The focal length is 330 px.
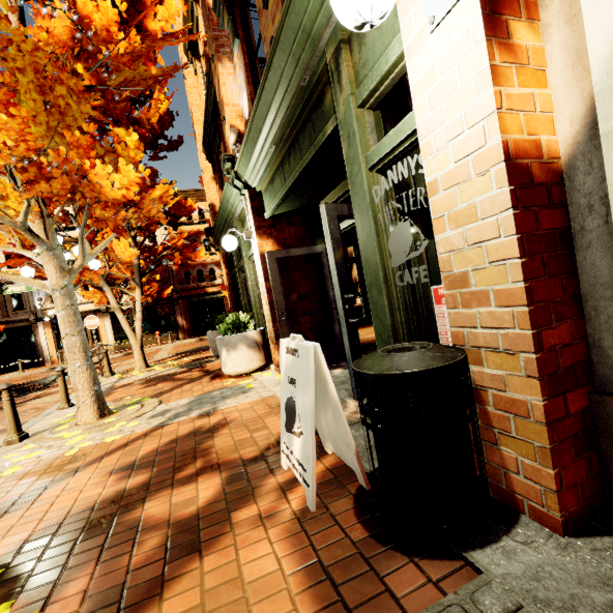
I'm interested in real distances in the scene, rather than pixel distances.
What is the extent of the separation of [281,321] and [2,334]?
28.4m

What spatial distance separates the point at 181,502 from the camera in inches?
97.2

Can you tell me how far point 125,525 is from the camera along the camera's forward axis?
7.58ft

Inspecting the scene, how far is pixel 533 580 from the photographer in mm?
1327

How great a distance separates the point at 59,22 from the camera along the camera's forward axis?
4.64 m

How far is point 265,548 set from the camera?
1825 mm

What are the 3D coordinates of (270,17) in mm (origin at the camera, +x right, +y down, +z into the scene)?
(-423, -3456, 4015)

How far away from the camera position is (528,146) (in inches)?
59.9

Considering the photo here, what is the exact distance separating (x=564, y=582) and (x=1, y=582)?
298cm

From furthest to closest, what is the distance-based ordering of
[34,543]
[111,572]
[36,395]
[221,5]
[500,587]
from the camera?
1. [36,395]
2. [221,5]
3. [34,543]
4. [111,572]
5. [500,587]

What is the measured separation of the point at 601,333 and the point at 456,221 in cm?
87

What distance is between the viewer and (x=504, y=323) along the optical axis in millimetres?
1601

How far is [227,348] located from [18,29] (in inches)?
205

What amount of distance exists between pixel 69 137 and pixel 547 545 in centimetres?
567

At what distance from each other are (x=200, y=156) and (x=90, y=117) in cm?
487

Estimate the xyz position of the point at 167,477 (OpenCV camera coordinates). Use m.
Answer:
(-1.22, 1.50, 2.90)

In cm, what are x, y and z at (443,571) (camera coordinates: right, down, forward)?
(62, 120, 148)

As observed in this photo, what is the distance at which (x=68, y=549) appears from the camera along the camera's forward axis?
2.16 metres

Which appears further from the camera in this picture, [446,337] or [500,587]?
[446,337]

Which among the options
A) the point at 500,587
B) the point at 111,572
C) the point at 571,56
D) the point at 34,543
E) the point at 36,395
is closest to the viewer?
the point at 500,587

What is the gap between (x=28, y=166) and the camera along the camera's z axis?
4001 millimetres

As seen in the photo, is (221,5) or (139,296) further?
(139,296)

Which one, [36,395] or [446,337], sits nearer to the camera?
[446,337]
